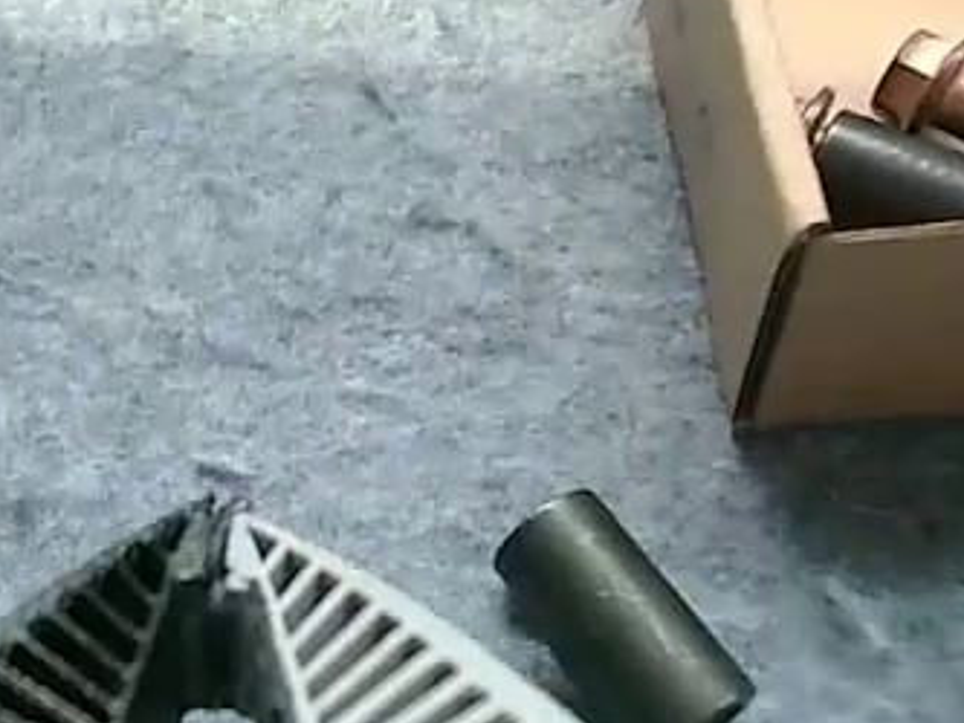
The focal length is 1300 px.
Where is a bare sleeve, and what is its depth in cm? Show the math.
Location: (623, 623)
Endpoints: (566, 671), (670, 585)
Span in pixels = sqrt((670 - 566)^2 + (671 - 585)^2) = 135 px
Physical span: about 1.8 cm
Distance = focal length * physical span / span in pixels = 1300 * 1.8 / 135 = 17.3 cm
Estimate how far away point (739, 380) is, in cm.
18.6
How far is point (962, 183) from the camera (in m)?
0.190
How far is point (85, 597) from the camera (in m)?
0.114
